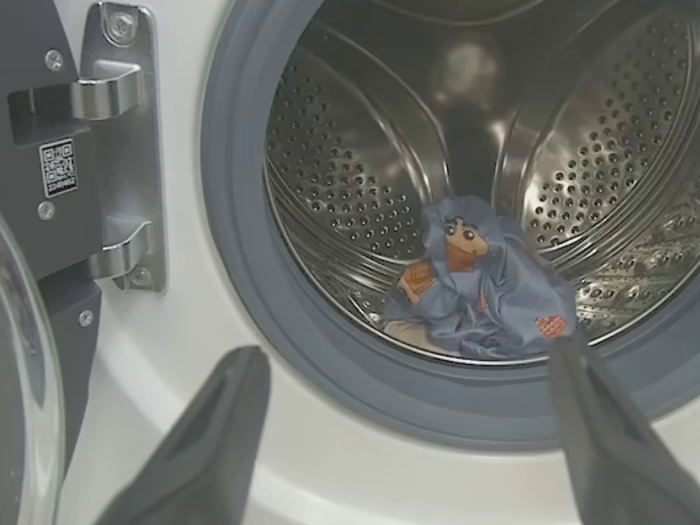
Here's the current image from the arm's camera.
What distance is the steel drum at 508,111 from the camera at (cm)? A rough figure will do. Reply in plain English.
The steel drum at 508,111 appears at a camera distance of 64 cm.
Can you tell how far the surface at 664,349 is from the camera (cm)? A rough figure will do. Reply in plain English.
From the lens, the surface at 664,349 is about 38 cm away.
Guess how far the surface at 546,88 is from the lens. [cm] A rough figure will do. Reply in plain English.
In this image, the depth of the surface at 546,88 is roughly 63 cm.
